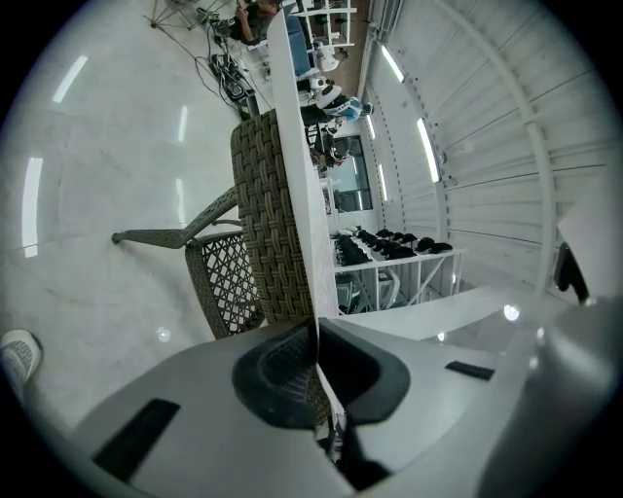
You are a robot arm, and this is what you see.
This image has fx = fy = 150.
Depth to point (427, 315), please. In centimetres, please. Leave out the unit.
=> 115.9
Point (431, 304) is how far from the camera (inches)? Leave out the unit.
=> 47.7
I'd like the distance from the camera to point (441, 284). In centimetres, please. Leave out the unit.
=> 147.3
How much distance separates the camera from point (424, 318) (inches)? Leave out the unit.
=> 45.4
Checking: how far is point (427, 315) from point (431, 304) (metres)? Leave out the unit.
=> 0.129
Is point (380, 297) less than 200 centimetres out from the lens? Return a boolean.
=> true
